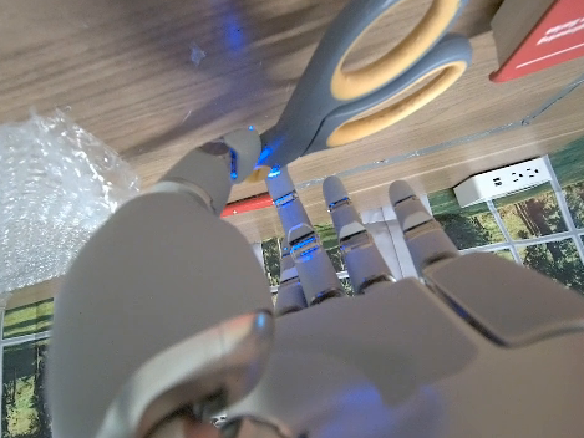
So how far away from us is point (389, 238) in this picture in inches?
23.6 in
Which is the far one, point (314, 203) or point (61, 82)?
Point (314, 203)
Need the closer of point (0, 83) and point (193, 106) to the camera.
Point (0, 83)
Say the depth of point (187, 30). Answer in inches.
5.0 in
Estimate depth: point (420, 133). Answer in inches.
12.1 in
